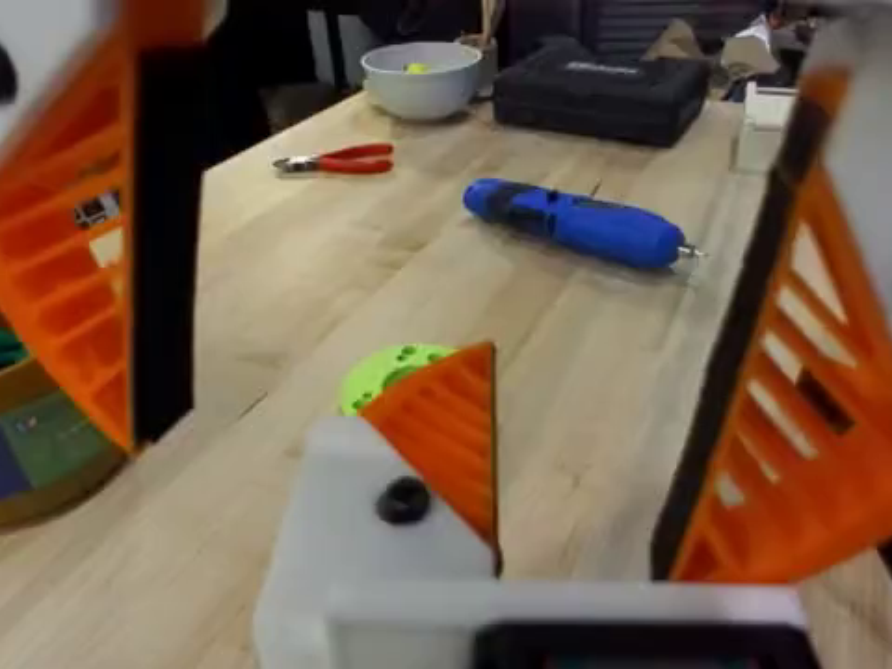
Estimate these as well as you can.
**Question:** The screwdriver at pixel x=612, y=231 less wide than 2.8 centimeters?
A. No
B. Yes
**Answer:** A

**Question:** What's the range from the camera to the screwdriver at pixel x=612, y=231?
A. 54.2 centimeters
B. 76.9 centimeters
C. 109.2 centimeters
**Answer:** A

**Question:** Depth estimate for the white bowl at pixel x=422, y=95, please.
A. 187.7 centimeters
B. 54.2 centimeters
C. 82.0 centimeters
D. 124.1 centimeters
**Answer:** C

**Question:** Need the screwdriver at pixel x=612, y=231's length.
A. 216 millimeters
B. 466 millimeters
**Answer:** A

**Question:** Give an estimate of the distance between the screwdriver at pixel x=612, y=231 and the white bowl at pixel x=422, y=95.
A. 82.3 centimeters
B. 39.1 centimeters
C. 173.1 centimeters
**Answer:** B

